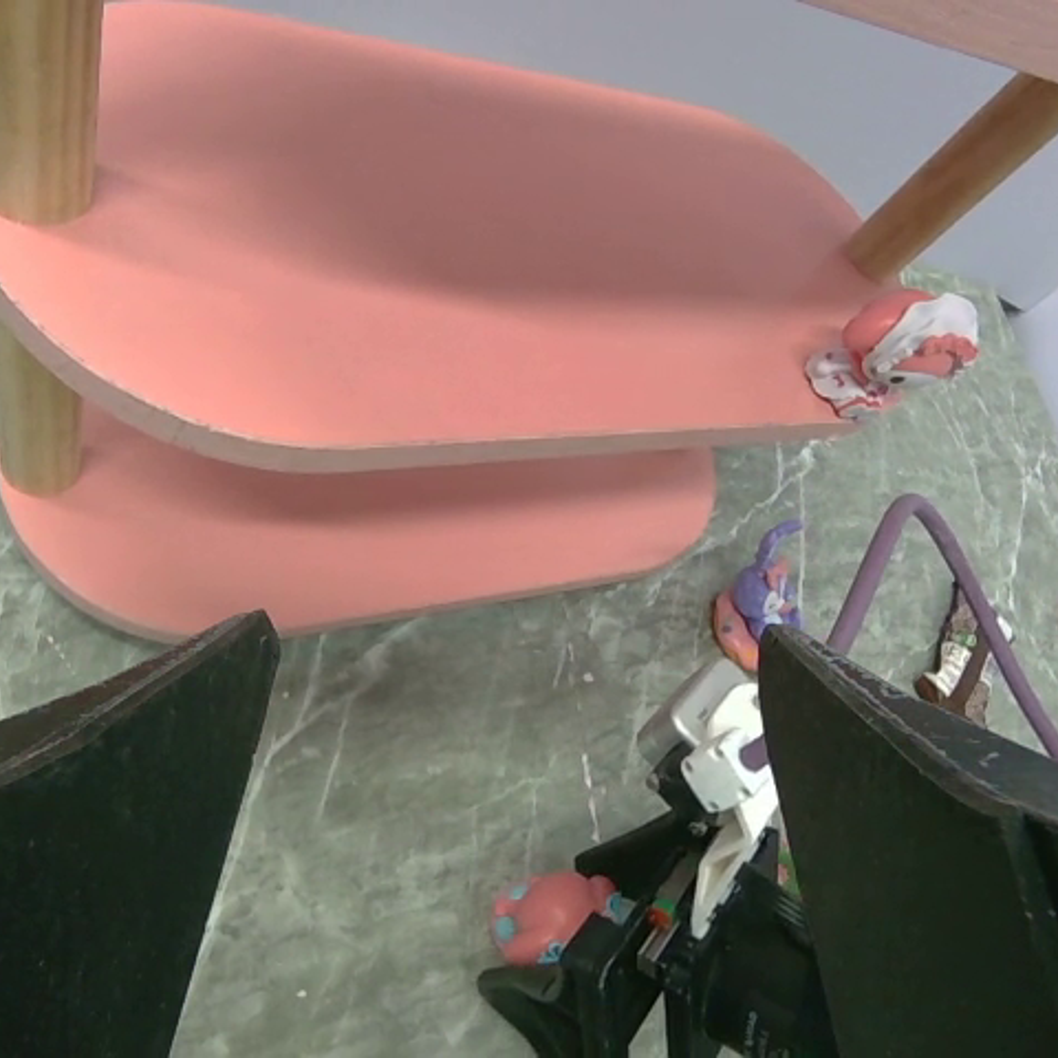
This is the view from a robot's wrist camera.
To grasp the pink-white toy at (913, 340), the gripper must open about 3.7 cm.
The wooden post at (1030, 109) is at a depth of 34.5 cm.
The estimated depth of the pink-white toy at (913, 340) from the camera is 31.7 cm.
